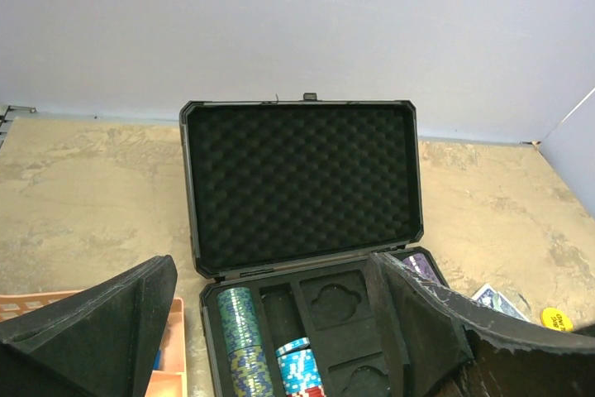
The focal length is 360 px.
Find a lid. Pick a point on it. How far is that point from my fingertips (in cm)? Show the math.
Where the fingertips would meet: at (271, 262), depth ≈ 14.8 cm
Lid: at (303, 165), depth ≈ 47.9 cm
Forward = object depth − fingertip depth = 47.9 − 14.8 = 33.1 cm
Right of the fingertips ≈ 2.6 cm
Down from the fingertips ≈ -7.4 cm
Distance = √(forward² + right² + down²) = √(33.1² + 2.6² + (-7.4)²) = 34.0 cm
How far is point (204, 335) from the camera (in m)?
0.404
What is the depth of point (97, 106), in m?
0.620
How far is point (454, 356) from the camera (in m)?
0.076
